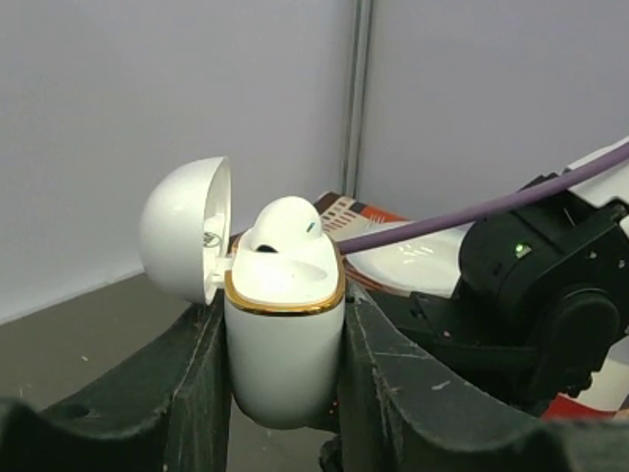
the open charging case at (283, 348) range from camera: 0.107 m
the spot at (552, 93) depth from viewpoint: 0.836 m
camera depth of the spot at (344, 234): 0.938 m
the spot at (146, 314) depth value: 0.720 m
the spot at (82, 66) depth estimate: 0.683 m
distance from camera to the spot at (247, 39): 0.851 m
est. distance the open charging case at (283, 348) to the spot at (247, 39): 0.805 m
the spot at (3, 182) distance to camera: 0.660 m
